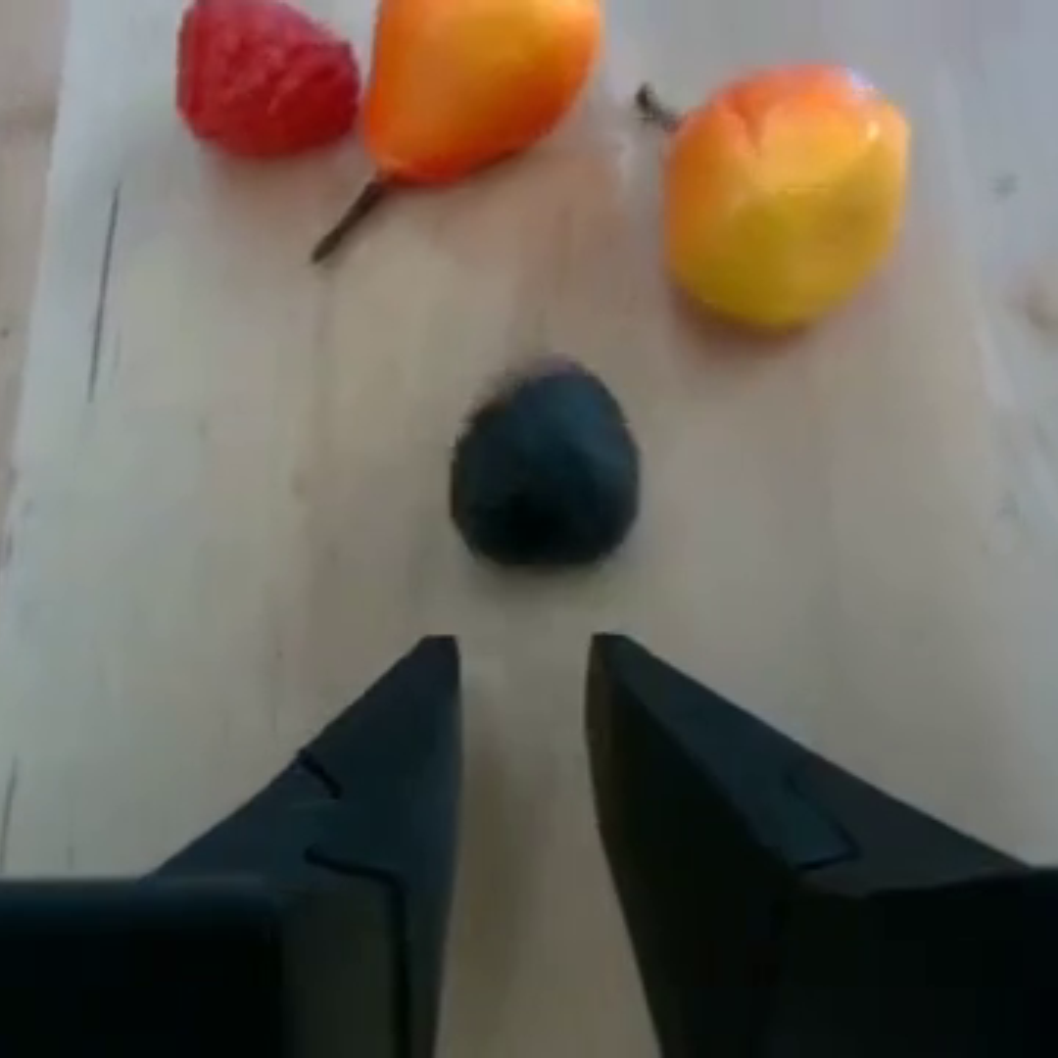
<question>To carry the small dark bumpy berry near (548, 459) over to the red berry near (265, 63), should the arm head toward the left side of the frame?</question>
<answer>Yes.</answer>
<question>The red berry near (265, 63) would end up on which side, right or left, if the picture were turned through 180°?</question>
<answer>Right.</answer>
